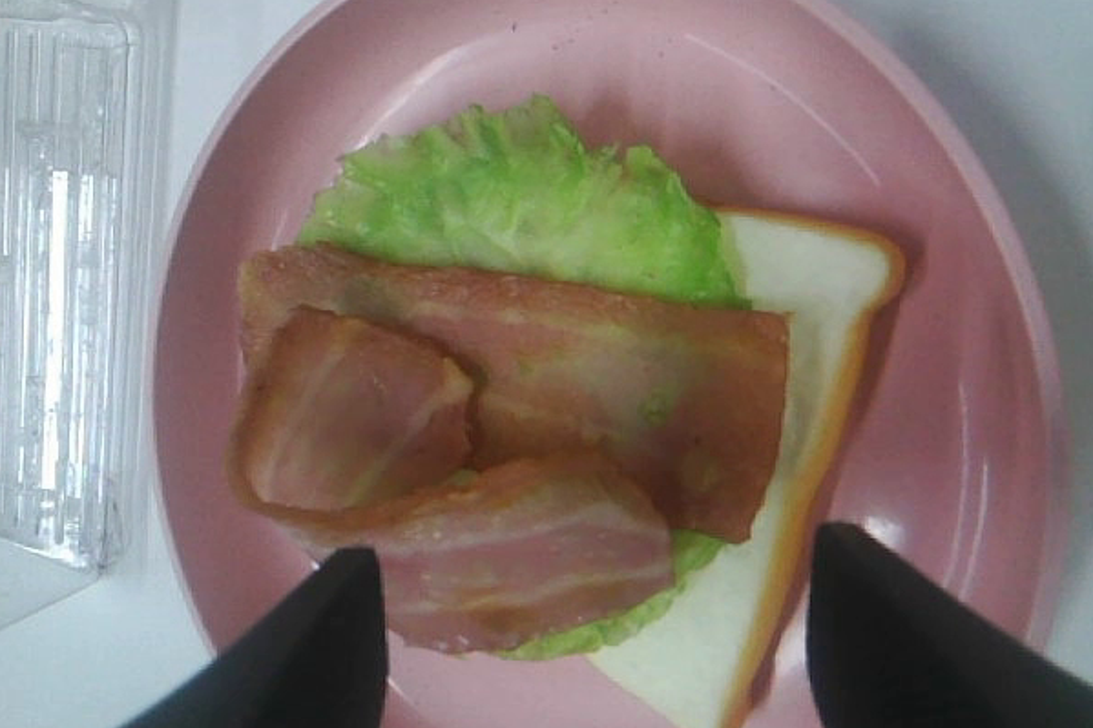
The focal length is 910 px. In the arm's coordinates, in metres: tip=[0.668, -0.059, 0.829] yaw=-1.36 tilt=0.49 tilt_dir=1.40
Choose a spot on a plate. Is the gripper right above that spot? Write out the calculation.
Plate: at (721, 64)
Spot straight below the gripper: (697, 490)
Gap right in the picture ≈ -0.008 m, ignoring height (the point only appears right of the landing spot because of the viewpoint)
Gap up in the picture ≈ 0.077 m
Picture right, in the arm's axes = (cos(yaw), sin(yaw)) = (cos(-1.36), sin(-1.36)) = (0.209, -0.978)
Picture up, in the arm's axes = (-sin(yaw), cos(yaw)) = (0.978, 0.209)
Move = gap right · picture right + gap up · picture up = -0.008 · (0.209, -0.978) + 0.077 · (0.978, 0.209) = (0.074, 0.024) m
Goal = tip + move = (0.668, -0.059) + (0.074, 0.024) = (0.742, -0.035) m
Length of the move = √(0.074² + 0.024²) = 0.078 m
Lined up (within 0.02 m)? 0.078 ≥ 0.02, so no
